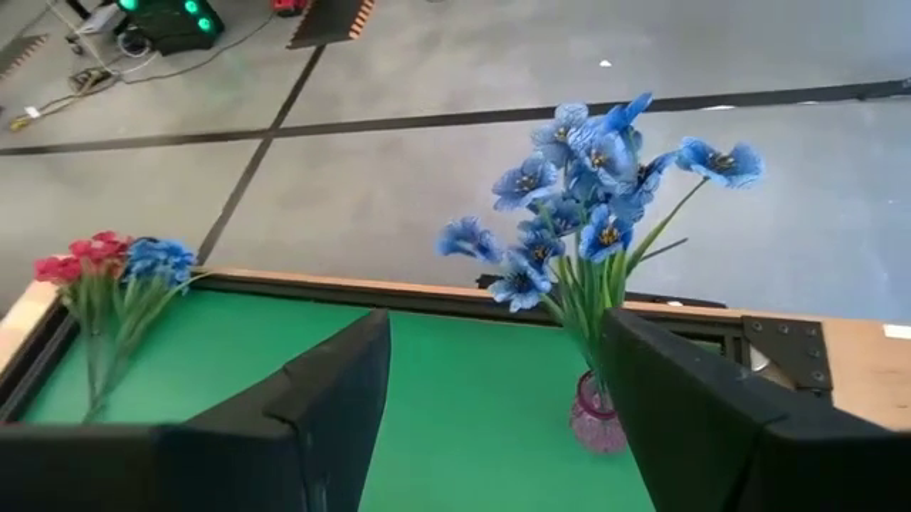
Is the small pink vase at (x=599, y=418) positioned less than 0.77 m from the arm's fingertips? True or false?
true
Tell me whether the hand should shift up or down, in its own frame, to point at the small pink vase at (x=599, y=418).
down
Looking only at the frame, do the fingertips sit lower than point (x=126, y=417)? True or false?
false
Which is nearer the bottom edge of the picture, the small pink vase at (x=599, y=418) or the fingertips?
the small pink vase at (x=599, y=418)
